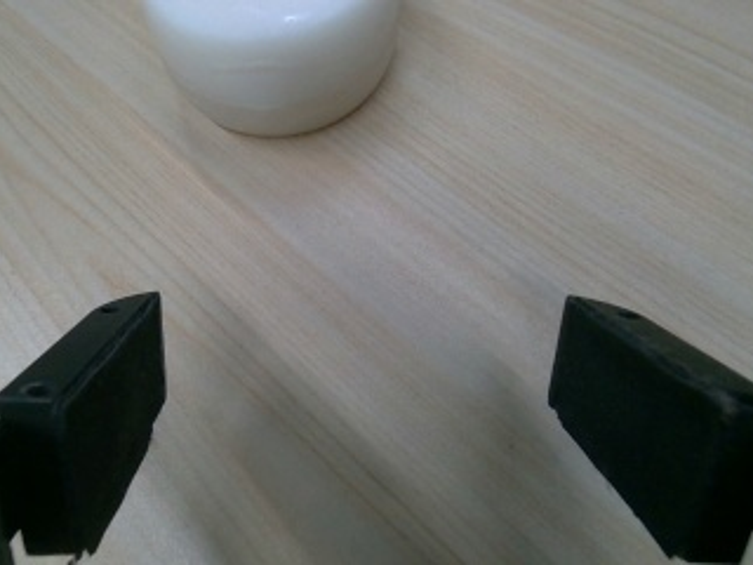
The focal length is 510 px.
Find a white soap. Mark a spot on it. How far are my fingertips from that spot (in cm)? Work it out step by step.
Where the fingertips would meet: at (347, 312), depth ≈ 11.2 cm
White soap: at (276, 64), depth ≈ 11.4 cm
Forward = object depth - fingertip depth = 11.4 - 11.2 = 0.2 cm
Right of the fingertips ≈ -1.6 cm
Down from the fingertips ≈ -5.5 cm
Straight-line distance = √(forward² + right² + down²) = √(0.2² + (-1.6)² + (-5.5)²) = 5.7 cm
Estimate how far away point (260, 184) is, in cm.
14.0
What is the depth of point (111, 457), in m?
0.073
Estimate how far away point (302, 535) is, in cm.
11.0
